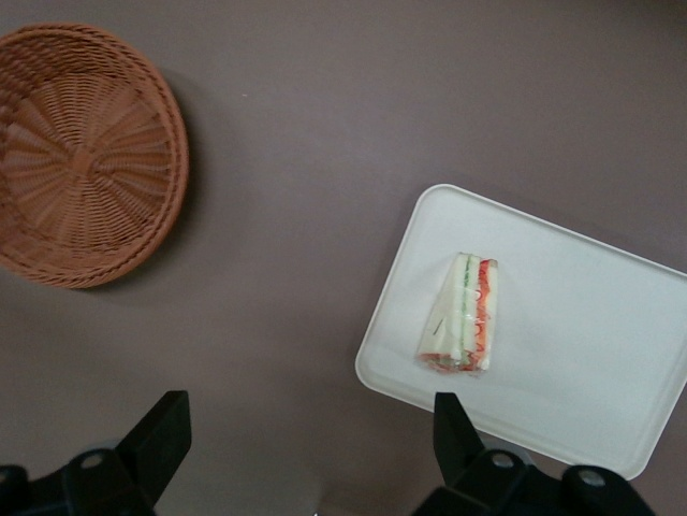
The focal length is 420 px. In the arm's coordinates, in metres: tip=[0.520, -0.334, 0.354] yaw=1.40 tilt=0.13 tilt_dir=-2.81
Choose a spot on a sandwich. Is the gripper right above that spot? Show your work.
Sandwich: at (462, 315)
Spot straight below the gripper: (352, 289)
Gap right in the image ≈ 0.118 m
Gap up in the image ≈ -0.019 m
Image right, in the arm's axes = (cos(yaw), sin(yaw)) = (cos(1.40), sin(1.40)) = (0.170, 0.985)
Image up, in the arm's axes = (-sin(yaw), cos(yaw)) = (-0.985, 0.170)
Move = gap right * image right + gap up * image up = 0.118 * (0.170, 0.985) + (-0.019) * (-0.985, 0.170) = (0.039, 0.113) m
Target = tip + move = (0.520, -0.334) + (0.039, 0.113) = (0.559, -0.221) m
Length of the move = sqrt(0.039^2 + 0.113^2) = 0.120 m
Lined up (within 0.02 m)? 0.120 >= 0.02, so no
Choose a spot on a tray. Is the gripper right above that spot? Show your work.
Tray: at (580, 323)
Spot straight below the gripper: (352, 289)
Gap right in the image ≈ 0.274 m
Gap up in the image ≈ -0.042 m
Image right, in the arm's axes = (cos(yaw), sin(yaw)) = (cos(1.40), sin(1.40)) = (0.170, 0.985)
Image up, in the arm's axes = (-sin(yaw), cos(yaw)) = (-0.985, 0.170)
Move = gap right * image right + gap up * image up = 0.274 * (0.170, 0.985) + (-0.042) * (-0.985, 0.170) = (0.088, 0.263) m
Target = tip + move = (0.520, -0.334) + (0.088, 0.263) = (0.608, -0.071) m
Length of the move = sqrt(0.088^2 + 0.263^2) = 0.277 m
Lined up (within 0.02 m)? 0.277 >= 0.02, so no
